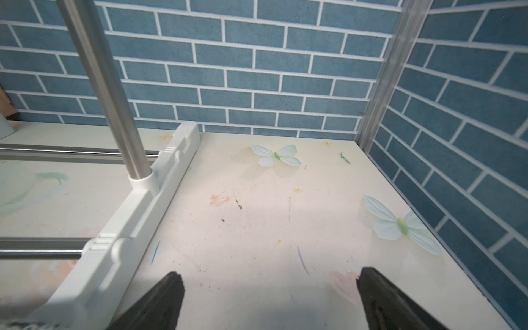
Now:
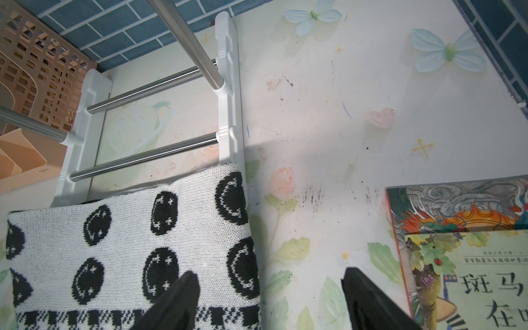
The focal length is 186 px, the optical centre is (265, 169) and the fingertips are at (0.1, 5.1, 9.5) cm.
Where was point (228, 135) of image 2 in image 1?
[108, 251]
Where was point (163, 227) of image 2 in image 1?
out of view
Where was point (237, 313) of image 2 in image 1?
out of view
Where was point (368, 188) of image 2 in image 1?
out of view
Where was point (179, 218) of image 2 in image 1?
out of view
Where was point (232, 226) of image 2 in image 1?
out of view
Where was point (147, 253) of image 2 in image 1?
out of view
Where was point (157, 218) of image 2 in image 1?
out of view
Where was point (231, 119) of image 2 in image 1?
[134, 225]
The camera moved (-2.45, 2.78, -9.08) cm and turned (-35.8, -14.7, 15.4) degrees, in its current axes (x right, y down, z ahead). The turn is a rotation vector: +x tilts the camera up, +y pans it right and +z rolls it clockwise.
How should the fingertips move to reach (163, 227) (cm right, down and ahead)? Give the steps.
Same point in image 1: out of view, so can't triangulate
Depth by eye ≈ 27.6 cm
Right of the camera ≈ -15.3 cm
Down from the camera ≈ 8.0 cm
From the fingertips = (right, down, depth) − fingertips = (-15.3, 8.0, 27.6) − (0.1, 5.1, 9.5) = (-15.4, 2.9, 18.1) cm
Is that point where the fingertips would close? no
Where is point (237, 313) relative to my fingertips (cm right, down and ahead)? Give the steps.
Same point in image 1: out of view, so can't triangulate
Depth by eye ≈ 21.2 cm
Right of the camera ≈ -3.3 cm
Down from the camera ≈ 15.3 cm
From the fingertips = (right, down, depth) − fingertips = (-3.3, 15.3, 21.2) − (0.1, 5.1, 9.5) = (-3.4, 10.2, 11.7) cm
Is that point where the fingertips would close? no
